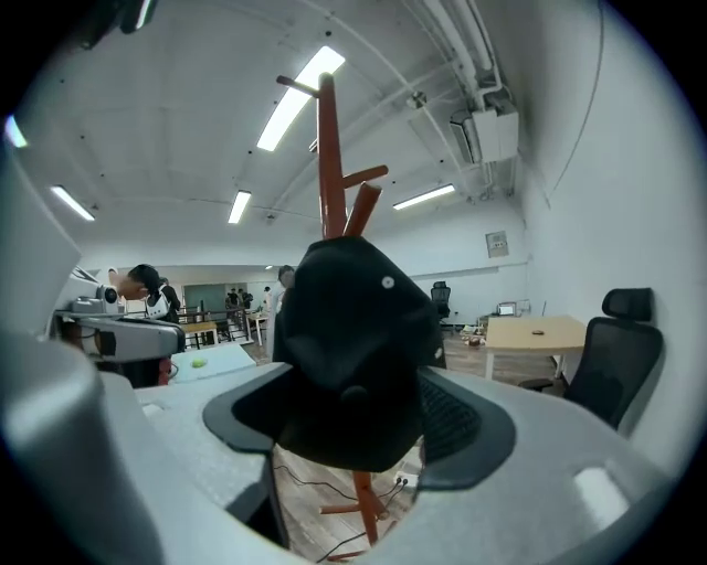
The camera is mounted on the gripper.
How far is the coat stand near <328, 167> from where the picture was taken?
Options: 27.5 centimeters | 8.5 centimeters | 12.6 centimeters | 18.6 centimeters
18.6 centimeters
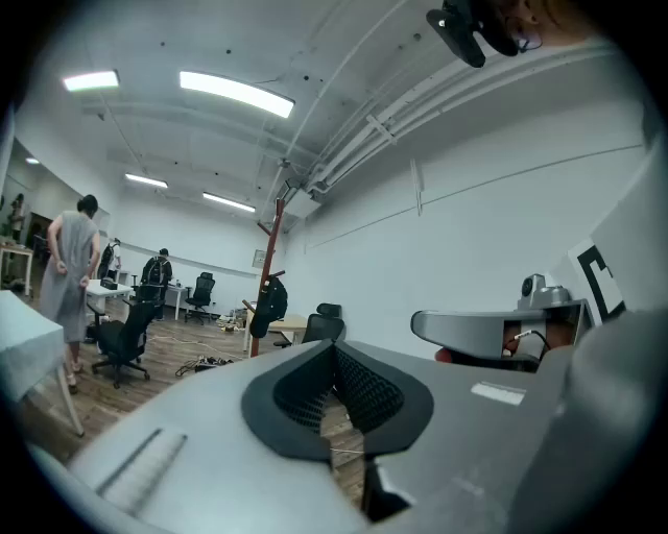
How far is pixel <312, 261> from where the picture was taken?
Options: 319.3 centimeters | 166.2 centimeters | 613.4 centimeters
319.3 centimeters
